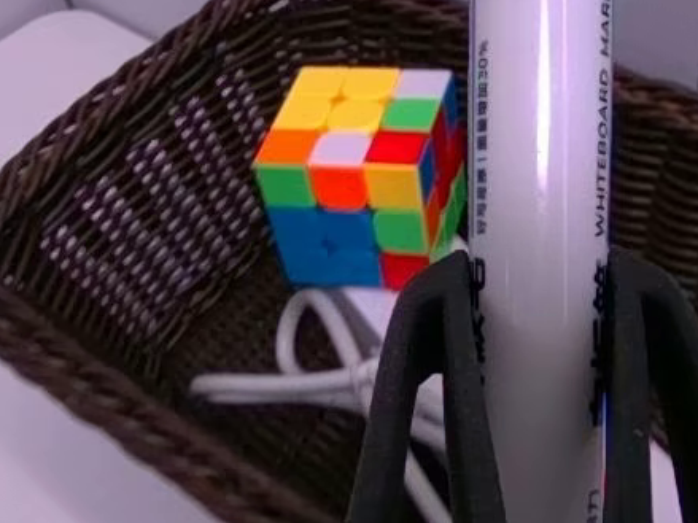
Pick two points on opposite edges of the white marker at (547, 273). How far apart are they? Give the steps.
True span ~ 1.4 cm
Opposite edges: (482, 273), (601, 274)
Apparent span = sqrt((601 - 482)**2 + (274 - 273)**2) = 119 px
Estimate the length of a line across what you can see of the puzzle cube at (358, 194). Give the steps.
True span ~ 7.7 cm
Opposite edges: (358, 65), (358, 288)
Apparent span = 288 - 65 = 223 px
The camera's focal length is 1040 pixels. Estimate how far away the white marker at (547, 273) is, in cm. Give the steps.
Depth = focal length * true span / apparent span = 1040 * 1.4 / 119 = 12.2 cm
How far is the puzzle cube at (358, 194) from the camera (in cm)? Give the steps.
Depth = focal length * true span / apparent span = 1040 * 7.7 / 223 = 35.9 cm
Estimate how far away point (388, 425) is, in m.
0.10
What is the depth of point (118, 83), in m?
0.37
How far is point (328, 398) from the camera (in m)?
0.34
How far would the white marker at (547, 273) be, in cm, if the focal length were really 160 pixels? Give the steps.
Depth = focal length * true span / apparent span = 160 * 1.4 / 119 = 1.9 cm
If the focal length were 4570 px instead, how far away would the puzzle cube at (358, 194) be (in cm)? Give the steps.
Depth = focal length * true span / apparent span = 4570 * 7.7 / 223 = 157.8 cm
